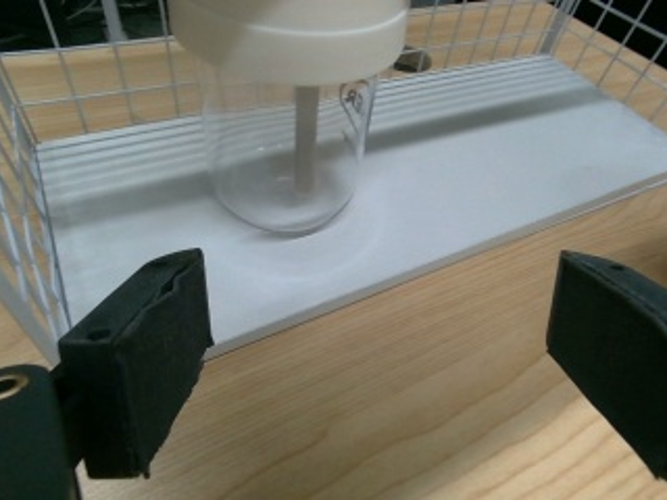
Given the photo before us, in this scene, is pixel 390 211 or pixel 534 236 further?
pixel 534 236

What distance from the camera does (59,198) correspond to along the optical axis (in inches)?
8.42

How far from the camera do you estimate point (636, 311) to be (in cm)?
7.0

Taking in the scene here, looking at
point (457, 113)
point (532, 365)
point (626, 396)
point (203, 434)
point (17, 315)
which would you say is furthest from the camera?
point (457, 113)

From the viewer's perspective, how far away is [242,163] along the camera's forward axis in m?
0.18

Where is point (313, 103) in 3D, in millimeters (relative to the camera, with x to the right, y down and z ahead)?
(-7, -50, 154)

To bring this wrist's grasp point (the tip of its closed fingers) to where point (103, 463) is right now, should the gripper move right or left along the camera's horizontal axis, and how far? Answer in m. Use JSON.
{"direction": "left", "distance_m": 0.044}

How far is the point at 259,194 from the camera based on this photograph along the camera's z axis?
0.19m

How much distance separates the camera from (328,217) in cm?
21.5

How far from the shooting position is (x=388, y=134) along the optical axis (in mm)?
282

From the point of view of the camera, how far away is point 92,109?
0.28m

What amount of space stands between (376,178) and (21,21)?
64.18 inches

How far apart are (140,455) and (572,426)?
0.18 m

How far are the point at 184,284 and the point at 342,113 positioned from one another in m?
0.11

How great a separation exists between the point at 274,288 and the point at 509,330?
0.11 metres

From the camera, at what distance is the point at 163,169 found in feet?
0.77

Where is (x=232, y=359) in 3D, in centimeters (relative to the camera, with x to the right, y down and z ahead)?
(-4.3, 4.6, 19.1)

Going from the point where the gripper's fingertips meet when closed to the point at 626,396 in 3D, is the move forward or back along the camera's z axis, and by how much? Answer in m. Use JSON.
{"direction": "back", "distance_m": 0.041}

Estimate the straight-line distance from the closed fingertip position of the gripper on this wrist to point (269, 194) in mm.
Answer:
87

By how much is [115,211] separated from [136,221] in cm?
1.2

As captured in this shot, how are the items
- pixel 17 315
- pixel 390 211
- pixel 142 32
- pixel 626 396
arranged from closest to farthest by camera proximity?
pixel 626 396 < pixel 17 315 < pixel 390 211 < pixel 142 32

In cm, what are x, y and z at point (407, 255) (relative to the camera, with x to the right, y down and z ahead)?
(3.6, 0.2, 22.0)

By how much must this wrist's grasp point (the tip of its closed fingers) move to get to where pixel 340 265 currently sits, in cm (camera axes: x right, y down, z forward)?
(-0.6, 0.0, 9.7)

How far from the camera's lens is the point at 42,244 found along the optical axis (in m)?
0.20

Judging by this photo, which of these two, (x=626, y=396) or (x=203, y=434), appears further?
(x=203, y=434)

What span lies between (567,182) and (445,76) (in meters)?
0.13
